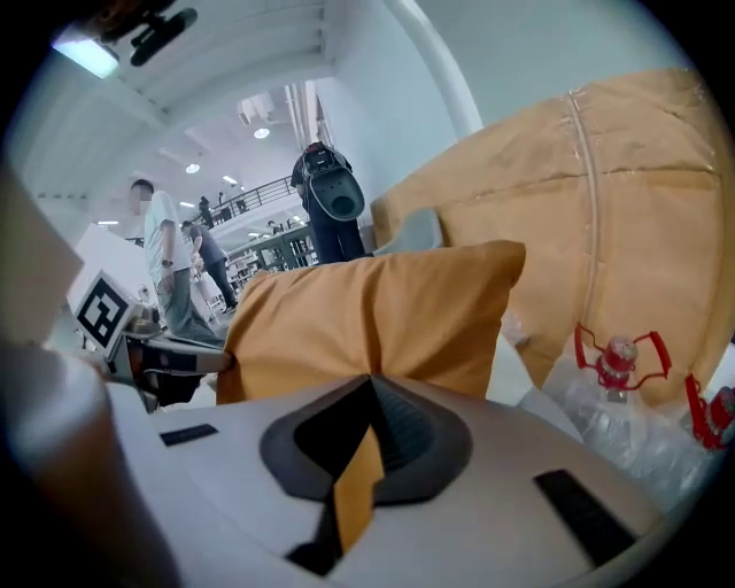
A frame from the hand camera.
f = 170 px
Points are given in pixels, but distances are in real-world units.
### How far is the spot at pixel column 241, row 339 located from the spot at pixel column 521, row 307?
About 75.1 centimeters.

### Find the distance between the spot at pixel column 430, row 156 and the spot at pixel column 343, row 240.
About 88.7 centimeters.

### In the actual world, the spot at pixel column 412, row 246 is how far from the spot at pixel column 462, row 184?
About 38.7 centimeters.

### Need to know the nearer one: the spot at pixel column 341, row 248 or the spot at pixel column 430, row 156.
The spot at pixel column 430, row 156.

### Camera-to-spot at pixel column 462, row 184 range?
About 56.4 centimeters.

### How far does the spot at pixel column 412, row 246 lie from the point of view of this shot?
About 87.9 centimeters.

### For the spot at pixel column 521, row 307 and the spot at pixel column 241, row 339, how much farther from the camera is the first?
About 32.0 centimeters.

